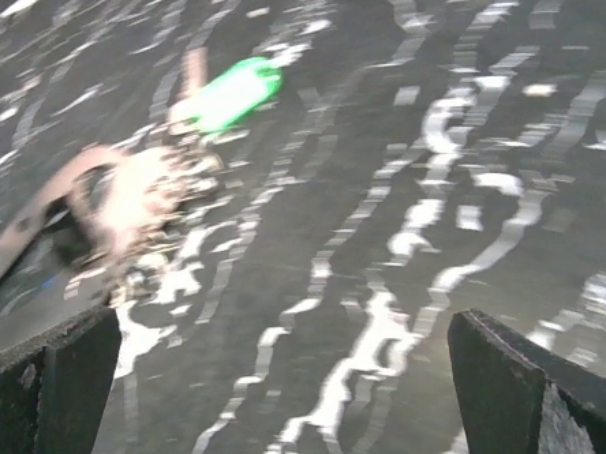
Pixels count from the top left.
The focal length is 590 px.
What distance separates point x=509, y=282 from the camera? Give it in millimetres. Approx. 240 mm
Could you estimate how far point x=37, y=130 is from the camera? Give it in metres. Approx. 0.346 m
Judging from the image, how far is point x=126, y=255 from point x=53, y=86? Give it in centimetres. Approx. 12.7 cm
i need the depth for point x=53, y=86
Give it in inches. Approx. 14.0 in
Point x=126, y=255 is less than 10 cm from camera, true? No
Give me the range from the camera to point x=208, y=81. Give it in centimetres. Approx. 32.2 cm
